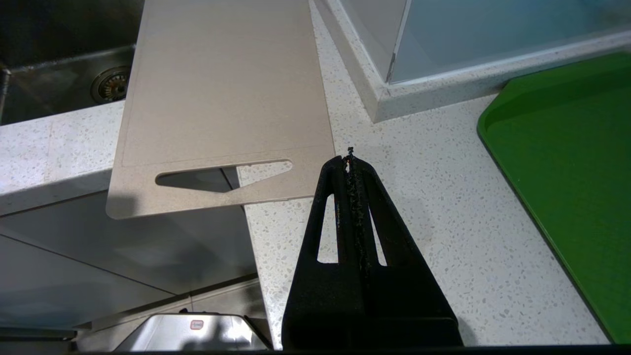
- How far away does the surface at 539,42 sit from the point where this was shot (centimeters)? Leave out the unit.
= 35.9
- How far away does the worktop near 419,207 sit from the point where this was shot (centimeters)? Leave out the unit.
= 32.9
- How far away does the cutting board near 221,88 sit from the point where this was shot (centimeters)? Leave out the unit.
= 39.2
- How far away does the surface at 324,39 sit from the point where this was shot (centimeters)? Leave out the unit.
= 43.1
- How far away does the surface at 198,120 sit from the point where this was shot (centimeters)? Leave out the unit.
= 37.3
